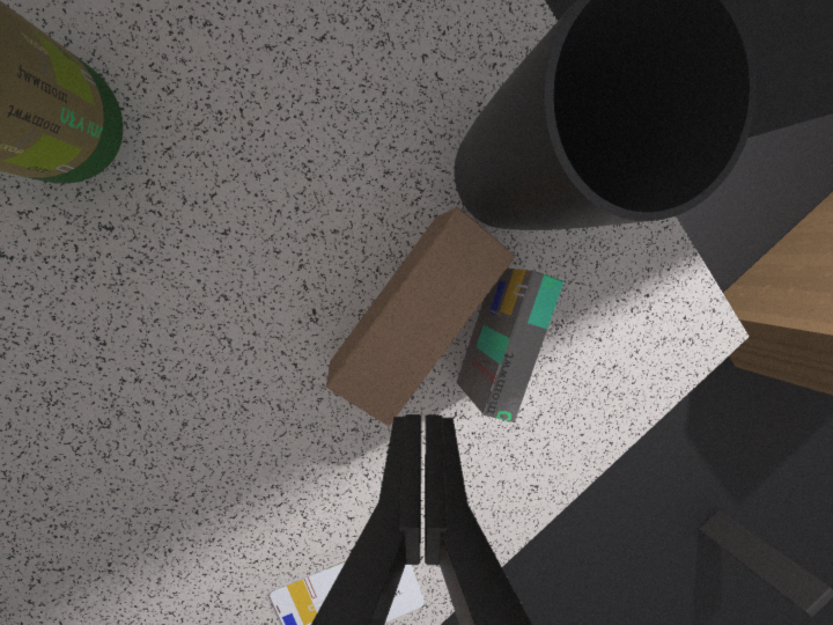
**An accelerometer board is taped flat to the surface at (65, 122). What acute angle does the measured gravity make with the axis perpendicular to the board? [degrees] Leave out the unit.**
90

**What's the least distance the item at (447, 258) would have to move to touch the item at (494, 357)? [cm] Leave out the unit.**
1

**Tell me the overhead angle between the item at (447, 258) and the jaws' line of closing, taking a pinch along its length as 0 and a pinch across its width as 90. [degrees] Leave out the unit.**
53

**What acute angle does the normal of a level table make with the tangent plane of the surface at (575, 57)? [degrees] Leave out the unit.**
1

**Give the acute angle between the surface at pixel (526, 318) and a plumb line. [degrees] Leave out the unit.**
90

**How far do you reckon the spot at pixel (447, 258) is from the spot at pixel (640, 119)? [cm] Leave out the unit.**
10

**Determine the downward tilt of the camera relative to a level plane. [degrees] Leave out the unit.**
76

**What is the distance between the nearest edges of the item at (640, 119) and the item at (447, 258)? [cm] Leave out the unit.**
1

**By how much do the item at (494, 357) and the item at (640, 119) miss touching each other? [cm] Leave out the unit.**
2

